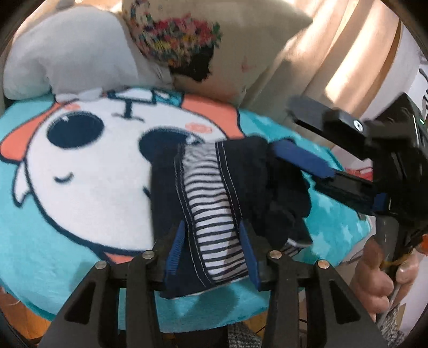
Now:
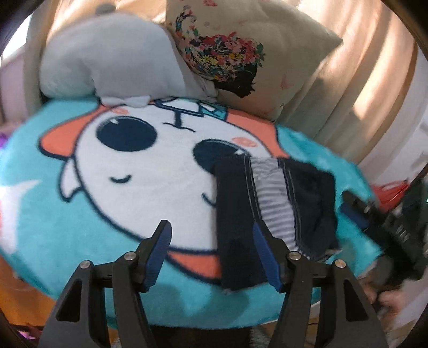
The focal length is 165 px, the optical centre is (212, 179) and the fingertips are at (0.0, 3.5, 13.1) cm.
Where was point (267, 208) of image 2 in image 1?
[197, 197]
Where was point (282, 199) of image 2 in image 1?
[214, 185]
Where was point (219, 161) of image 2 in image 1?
[159, 151]
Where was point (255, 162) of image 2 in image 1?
[189, 147]
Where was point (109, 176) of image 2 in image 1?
[53, 176]
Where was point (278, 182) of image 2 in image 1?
[209, 166]
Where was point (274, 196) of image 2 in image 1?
[204, 183]
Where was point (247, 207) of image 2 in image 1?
[176, 198]
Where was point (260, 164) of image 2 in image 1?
[194, 149]
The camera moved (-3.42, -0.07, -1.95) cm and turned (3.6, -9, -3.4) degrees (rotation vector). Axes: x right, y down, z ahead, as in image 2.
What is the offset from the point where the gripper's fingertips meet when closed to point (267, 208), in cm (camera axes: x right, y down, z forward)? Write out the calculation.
Match in image 1: (197, 197)
Lens distortion: too large to triangulate
Estimated depth ≈ 15.1 cm
Right of the camera ≈ 5.3 cm
Down from the camera ≈ 2.8 cm
Offset = (right, down, depth) - fingertips = (5.3, 2.8, 15.1) - (0.0, 3.5, 13.1) = (5.3, -0.7, 2.0) cm
If I closed now, would that point be between the fingertips? no
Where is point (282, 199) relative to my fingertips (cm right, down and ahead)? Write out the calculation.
Match in image 1: (214, 185)
Lens distortion: too large to triangulate
Estimated depth ≈ 15.3 cm
Right of the camera ≈ 6.9 cm
Down from the camera ≈ 2.0 cm
Offset = (right, down, depth) - fingertips = (6.9, 2.0, 15.3) - (0.0, 3.5, 13.1) = (6.9, -1.5, 2.2) cm
If I closed now, would that point be between the fingertips? no
